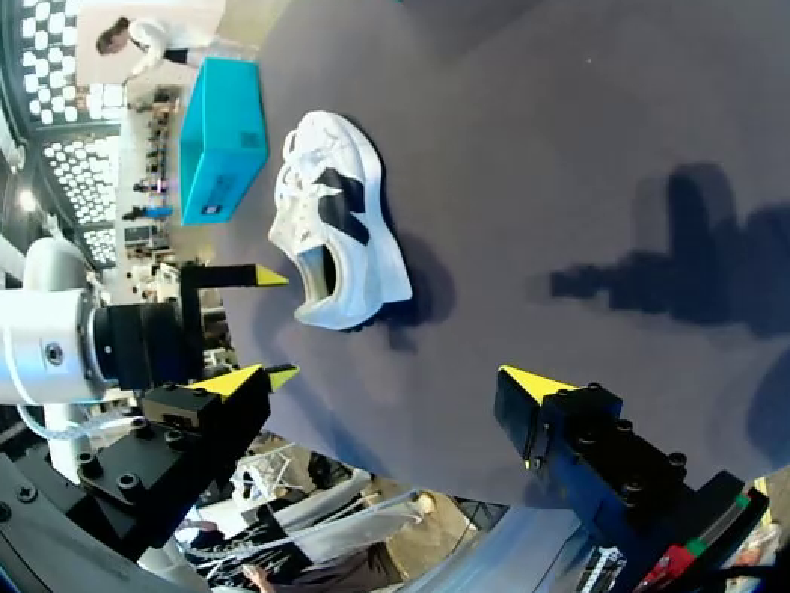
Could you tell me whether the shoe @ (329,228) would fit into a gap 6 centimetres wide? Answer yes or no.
no
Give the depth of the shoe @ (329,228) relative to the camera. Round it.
32 centimetres
